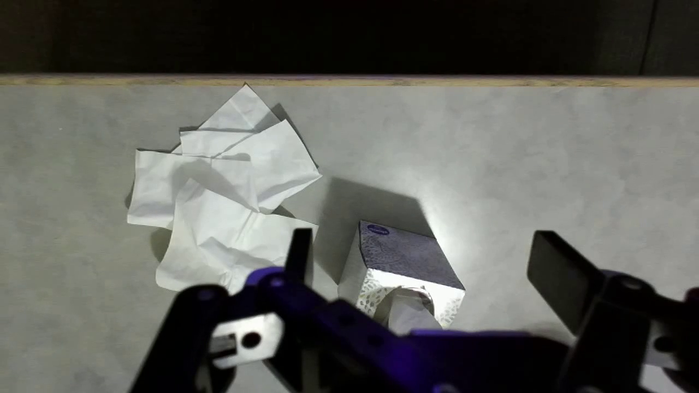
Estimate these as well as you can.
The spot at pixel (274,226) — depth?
0.525 m
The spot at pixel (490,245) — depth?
0.575 m
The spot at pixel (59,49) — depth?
1.182 m
